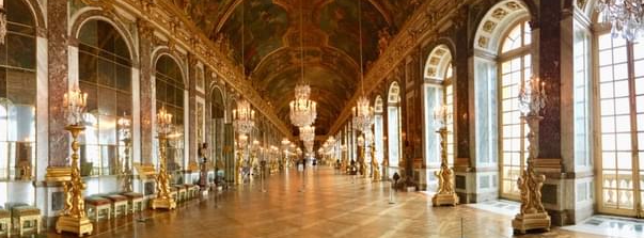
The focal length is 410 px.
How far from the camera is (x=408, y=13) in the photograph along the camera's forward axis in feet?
57.7

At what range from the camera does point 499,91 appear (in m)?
12.4

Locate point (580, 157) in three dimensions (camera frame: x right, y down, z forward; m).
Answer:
(5.26, 0.78, 8.59)

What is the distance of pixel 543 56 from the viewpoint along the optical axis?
29.5 ft

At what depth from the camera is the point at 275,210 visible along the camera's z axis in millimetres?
10981

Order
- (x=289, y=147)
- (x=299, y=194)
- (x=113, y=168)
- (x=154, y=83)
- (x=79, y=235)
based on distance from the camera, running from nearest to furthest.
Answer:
(x=79, y=235), (x=113, y=168), (x=154, y=83), (x=299, y=194), (x=289, y=147)

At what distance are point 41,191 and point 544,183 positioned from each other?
1050cm

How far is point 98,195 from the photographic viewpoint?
32.5 feet

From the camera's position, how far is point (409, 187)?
16400mm

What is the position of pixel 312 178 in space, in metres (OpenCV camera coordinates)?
(-0.65, 3.94, 27.13)

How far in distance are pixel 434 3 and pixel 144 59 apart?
9.69 metres

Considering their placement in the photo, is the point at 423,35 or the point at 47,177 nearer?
the point at 47,177

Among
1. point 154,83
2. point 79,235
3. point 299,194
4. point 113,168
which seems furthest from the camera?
point 299,194

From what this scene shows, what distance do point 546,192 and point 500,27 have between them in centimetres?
530

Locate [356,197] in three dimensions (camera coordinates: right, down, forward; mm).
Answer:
(1160, 2701, 14122)

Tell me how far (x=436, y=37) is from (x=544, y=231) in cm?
819

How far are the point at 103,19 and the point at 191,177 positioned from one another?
7247 mm

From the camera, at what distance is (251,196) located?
14.9 m

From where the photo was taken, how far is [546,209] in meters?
8.65

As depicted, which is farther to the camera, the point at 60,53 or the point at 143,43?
the point at 143,43

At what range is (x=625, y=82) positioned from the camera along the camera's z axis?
28.4 feet

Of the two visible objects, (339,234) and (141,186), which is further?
(141,186)

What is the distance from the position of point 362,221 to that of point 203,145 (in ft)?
31.2
